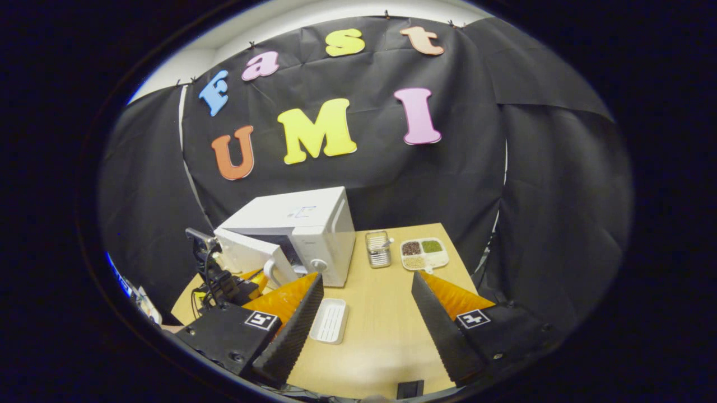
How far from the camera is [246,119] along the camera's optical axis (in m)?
0.700

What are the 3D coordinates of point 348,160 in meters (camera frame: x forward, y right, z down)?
(0.797, -0.057, -0.234)

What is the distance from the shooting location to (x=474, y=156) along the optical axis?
71.4 centimetres

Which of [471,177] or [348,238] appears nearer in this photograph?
[348,238]

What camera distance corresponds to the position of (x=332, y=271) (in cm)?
46.5

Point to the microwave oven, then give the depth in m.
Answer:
(314, 227), 0.422 m

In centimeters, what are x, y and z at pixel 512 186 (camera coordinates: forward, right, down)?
(67.6, 78.1, -11.7)

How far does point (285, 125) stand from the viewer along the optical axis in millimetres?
748

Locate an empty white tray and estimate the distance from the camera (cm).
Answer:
[329, 320], 36.8 cm

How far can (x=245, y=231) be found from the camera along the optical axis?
0.460 metres

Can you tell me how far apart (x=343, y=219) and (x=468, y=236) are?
772 millimetres

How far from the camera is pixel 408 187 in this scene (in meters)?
0.807

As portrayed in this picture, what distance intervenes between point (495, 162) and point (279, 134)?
1112 mm

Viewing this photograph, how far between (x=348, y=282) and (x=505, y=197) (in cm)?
92.8

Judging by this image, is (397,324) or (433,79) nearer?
(397,324)

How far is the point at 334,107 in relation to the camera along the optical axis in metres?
0.711

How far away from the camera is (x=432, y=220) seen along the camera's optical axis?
0.867 meters

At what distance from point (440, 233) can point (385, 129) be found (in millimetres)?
562

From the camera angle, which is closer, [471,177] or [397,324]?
[397,324]
